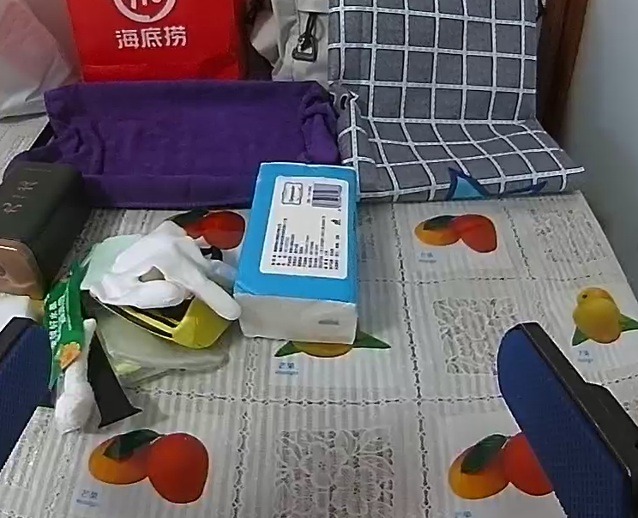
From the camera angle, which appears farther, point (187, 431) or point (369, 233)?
point (369, 233)

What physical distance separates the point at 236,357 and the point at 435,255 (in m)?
0.205

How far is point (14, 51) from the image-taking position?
557 millimetres

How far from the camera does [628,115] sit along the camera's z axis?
2.037ft

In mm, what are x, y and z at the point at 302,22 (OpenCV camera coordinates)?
(-18, -298, 623)

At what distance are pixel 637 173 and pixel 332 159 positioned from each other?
42.9 centimetres

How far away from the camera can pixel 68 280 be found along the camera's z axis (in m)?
0.401

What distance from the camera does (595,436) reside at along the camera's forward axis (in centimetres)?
7.6

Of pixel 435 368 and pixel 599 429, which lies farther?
pixel 435 368

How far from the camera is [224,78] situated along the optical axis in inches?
26.07

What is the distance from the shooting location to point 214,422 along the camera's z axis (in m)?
0.362

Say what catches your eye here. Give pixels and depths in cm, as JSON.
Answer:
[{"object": "gloves", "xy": [162, 267], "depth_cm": 37.4}]

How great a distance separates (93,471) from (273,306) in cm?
17.8

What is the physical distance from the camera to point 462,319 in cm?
43.3

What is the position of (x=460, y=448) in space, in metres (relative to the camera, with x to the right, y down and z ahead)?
(0.101, 0.137, 0.352)

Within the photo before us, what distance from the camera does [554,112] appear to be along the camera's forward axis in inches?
31.41

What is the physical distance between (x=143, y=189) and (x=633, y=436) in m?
0.488

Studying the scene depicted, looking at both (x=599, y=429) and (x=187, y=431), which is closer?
(x=599, y=429)
